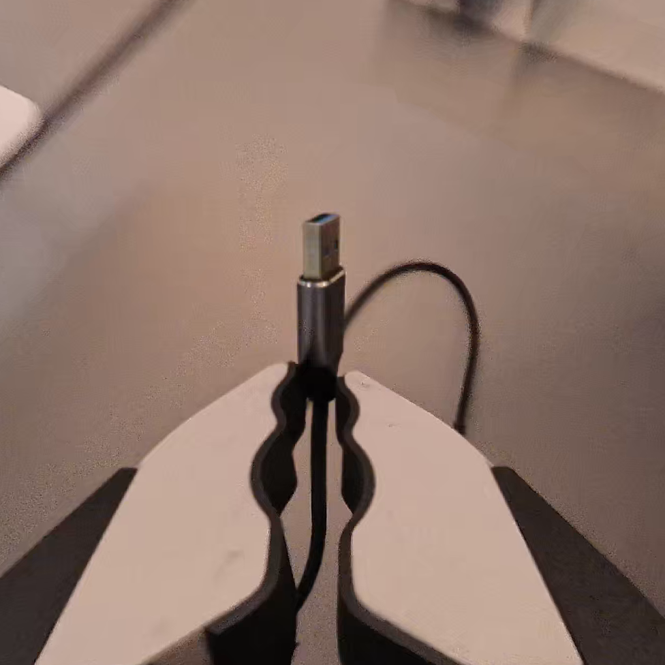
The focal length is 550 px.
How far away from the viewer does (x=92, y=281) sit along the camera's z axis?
0.400 metres

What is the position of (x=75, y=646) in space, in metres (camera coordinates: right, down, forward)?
(-0.031, 0.038, 0.061)

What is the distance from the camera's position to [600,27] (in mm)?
458

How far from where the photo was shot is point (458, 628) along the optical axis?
0.064 metres

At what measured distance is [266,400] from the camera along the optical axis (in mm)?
112

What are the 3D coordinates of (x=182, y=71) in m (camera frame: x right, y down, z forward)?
(-0.128, -0.213, 0.503)

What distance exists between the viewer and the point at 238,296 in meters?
0.390

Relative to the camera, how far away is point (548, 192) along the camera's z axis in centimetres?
42.4

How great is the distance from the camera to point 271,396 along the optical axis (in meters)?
0.113

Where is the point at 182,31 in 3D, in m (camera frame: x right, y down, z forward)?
(-0.134, -0.257, 0.529)

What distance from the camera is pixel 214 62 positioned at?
50.7cm

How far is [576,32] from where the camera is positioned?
0.471 meters
